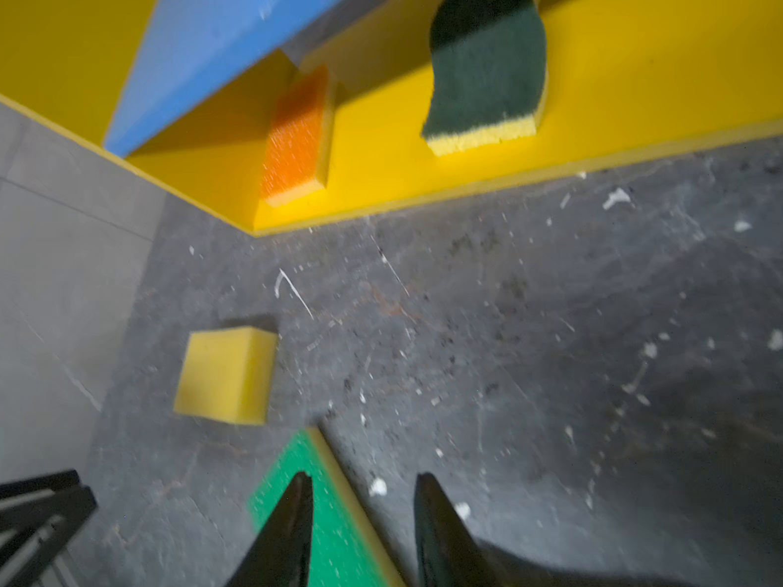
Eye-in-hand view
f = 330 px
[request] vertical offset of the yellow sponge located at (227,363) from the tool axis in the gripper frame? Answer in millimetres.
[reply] It's 84mm down.
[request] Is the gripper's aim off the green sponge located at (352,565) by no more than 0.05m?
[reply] No
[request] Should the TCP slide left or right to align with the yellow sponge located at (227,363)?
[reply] My answer: left.
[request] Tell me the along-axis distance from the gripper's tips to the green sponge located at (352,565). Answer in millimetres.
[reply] 36mm ahead.
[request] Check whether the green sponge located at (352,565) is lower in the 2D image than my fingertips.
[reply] Yes.
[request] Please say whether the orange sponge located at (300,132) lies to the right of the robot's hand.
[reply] No
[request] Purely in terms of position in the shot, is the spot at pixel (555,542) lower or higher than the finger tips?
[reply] In the shot, the spot at pixel (555,542) appears lower than the finger tips.
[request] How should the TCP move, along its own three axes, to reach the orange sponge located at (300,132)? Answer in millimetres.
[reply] You'd move 53mm left, 76mm up and 270mm forward.
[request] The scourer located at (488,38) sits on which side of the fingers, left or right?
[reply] Should be right.
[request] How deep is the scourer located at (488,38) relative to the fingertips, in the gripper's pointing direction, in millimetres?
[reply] Still 179mm.
